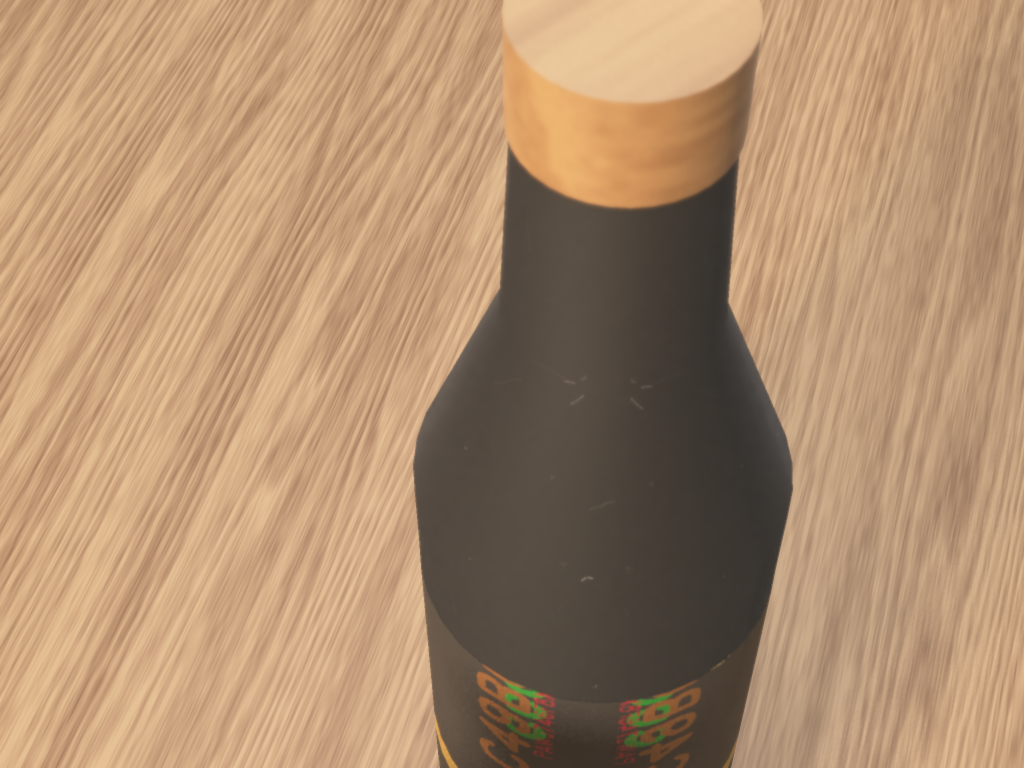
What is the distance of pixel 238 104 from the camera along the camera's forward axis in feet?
1.70

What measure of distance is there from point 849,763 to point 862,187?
0.586ft

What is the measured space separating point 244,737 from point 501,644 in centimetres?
14.6

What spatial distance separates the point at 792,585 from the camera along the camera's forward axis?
0.42 m

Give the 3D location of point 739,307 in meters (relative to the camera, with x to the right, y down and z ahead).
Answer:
(0.062, -0.021, 0.472)

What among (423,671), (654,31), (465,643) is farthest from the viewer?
(423,671)

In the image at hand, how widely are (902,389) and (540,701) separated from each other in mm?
208

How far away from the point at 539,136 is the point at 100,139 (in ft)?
1.10

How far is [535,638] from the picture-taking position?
0.26 meters

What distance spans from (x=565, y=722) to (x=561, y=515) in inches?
2.01

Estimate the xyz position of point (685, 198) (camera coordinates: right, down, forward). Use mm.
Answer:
(21, -22, 207)

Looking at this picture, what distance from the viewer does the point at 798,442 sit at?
445mm

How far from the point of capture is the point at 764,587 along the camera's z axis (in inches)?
10.82

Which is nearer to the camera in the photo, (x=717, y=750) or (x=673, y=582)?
(x=673, y=582)

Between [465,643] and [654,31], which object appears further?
[465,643]

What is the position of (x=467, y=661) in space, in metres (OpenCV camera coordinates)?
(-0.007, 0.045, 0.284)

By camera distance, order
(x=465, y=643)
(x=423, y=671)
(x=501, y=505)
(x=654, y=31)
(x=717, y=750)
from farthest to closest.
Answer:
(x=423, y=671), (x=717, y=750), (x=465, y=643), (x=501, y=505), (x=654, y=31)

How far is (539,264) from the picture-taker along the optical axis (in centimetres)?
22.0

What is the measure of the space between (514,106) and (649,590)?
82 millimetres

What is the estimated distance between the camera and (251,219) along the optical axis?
49.2cm

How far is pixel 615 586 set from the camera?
252mm

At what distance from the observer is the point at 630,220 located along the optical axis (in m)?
0.21

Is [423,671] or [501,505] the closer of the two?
[501,505]
